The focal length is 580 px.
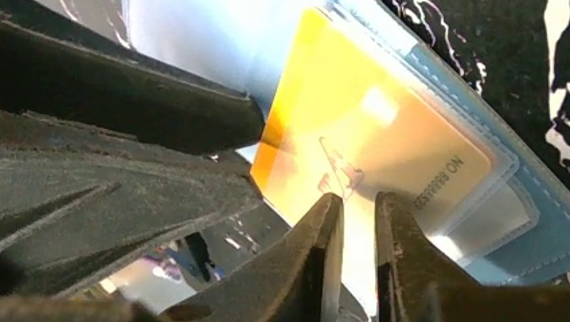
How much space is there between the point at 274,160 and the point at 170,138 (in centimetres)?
3.1

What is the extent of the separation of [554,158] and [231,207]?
0.279ft

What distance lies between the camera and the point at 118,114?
0.569ft

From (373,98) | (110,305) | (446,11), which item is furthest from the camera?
(373,98)

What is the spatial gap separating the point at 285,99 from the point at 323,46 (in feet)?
0.084

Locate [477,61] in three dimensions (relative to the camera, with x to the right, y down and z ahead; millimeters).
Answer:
(38, -20, 110)

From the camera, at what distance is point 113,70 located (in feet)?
0.541

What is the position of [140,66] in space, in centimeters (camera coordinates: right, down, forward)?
(-3.8, -2.6, 16.6)

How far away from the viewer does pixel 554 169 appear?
0.110 metres

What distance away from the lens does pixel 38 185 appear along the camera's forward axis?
0.149 metres

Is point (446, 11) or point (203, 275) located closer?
point (446, 11)

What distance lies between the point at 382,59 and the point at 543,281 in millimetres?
64

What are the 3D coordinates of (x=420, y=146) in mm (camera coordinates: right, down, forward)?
(31, -3, 132)

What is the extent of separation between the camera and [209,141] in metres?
0.180

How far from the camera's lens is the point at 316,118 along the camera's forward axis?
0.507 feet

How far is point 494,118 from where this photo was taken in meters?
0.114

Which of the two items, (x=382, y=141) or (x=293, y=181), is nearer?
(x=382, y=141)

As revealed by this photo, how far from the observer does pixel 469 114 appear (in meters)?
0.118

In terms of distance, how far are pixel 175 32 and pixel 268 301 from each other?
0.131m

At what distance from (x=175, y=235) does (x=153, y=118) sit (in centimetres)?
3.5

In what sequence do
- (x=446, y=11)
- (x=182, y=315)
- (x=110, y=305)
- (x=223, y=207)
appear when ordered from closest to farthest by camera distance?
(x=110, y=305)
(x=182, y=315)
(x=446, y=11)
(x=223, y=207)

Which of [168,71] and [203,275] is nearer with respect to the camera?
[168,71]

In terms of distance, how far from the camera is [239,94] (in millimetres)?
177
